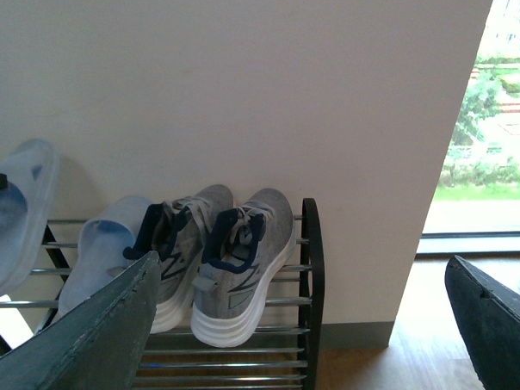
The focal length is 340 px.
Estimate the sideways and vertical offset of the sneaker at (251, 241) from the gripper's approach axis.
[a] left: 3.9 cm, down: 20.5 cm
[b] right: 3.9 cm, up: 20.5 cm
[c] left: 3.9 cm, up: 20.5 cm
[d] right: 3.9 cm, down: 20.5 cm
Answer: a
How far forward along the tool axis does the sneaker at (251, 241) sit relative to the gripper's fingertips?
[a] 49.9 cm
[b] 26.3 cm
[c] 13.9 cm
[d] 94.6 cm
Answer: b
